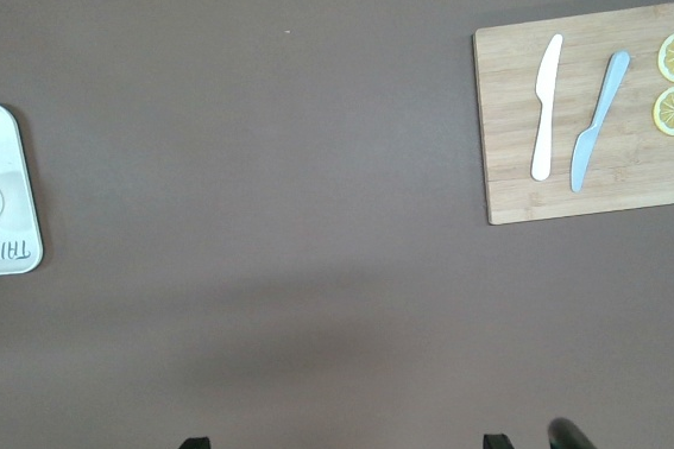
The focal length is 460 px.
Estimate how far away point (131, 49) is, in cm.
57.3
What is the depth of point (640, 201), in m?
0.592
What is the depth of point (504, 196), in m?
0.591
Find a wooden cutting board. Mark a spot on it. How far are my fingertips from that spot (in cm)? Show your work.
Where the fingertips would meet: at (347, 442), depth ≈ 16.4 cm
Wooden cutting board: at (642, 166), depth ≈ 58.4 cm
Ahead = object depth - fingertip depth = 58.4 - 16.4 = 42.0 cm
Right of the fingertips ≈ 35.0 cm
Down from the fingertips ≈ -19.8 cm
Straight-line distance = √(ahead² + right² + down²) = √(42.0² + 35.0² + (-19.8)²) = 58.1 cm
